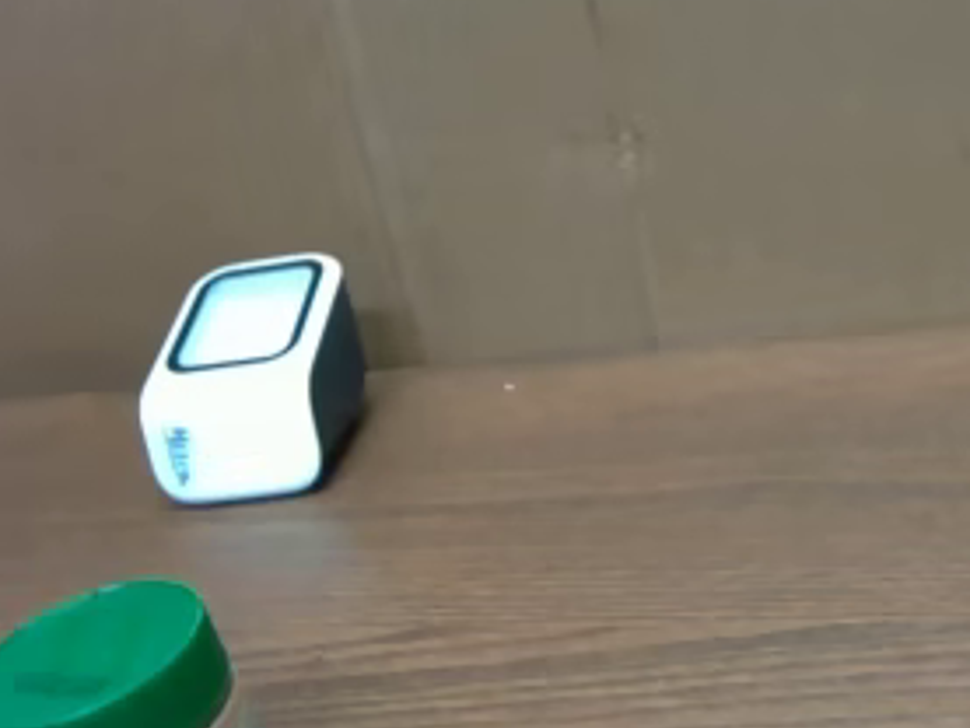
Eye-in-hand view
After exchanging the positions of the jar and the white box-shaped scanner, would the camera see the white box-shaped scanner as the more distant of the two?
no
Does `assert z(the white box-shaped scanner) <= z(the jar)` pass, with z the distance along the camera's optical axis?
no
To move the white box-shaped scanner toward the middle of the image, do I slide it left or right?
right
